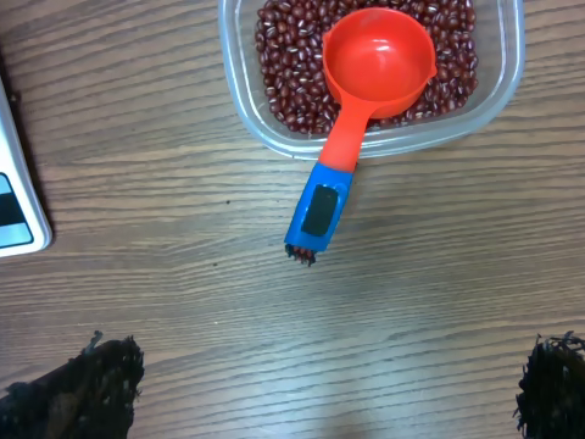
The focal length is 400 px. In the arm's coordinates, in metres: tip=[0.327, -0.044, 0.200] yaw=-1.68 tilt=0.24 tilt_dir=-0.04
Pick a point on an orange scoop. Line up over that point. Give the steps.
Orange scoop: at (379, 49)
Where the gripper would land: (343, 213)
Gap right in the picture ≈ 0.022 m
Gap up in the picture ≈ 0.109 m
Picture right, in the arm's axes = (cos(yaw), sin(yaw)) = (cos(-1.68), sin(-1.68)) = (-0.109, -0.994)
Picture up, in the arm's axes = (-sin(yaw), cos(yaw)) = (0.994, -0.109)
Move = gap right × picture right + gap up × picture up = 0.022 × (-0.109, -0.994) + 0.109 × (0.994, -0.109) = (0.106, -0.034) m
Goal = tip + move = (0.327, -0.044) + (0.106, -0.034) = (0.433, -0.078) m
Length of the move = √(0.106² + (-0.034)²) = 0.111 m
Lined up before moving (within 0.02 m)? 0.111 ≥ 0.02, so no
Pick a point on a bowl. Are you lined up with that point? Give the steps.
Bowl: at (499, 35)
Where the gripper would land: (343, 213)
Gap right in the picture ≈ 0.085 m
Gap up in the picture ≈ 0.110 m
Picture right, in the arm's axes = (cos(yaw), sin(yaw)) = (cos(-1.68), sin(-1.68)) = (-0.109, -0.994)
Picture up, in the arm's axes = (-sin(yaw), cos(yaw)) = (0.994, -0.109)
Move = gap right × picture right + gap up × picture up = 0.085 × (-0.109, -0.994) + 0.110 × (0.994, -0.109) = (0.100, -0.096) m
Goal = tip + move = (0.327, -0.044) + (0.100, -0.096) = (0.427, -0.140) m
Length of the move = √(0.100² + (-0.096)²) = 0.139 m
Lined up (within 0.02 m)? 0.139 ≥ 0.02, so no
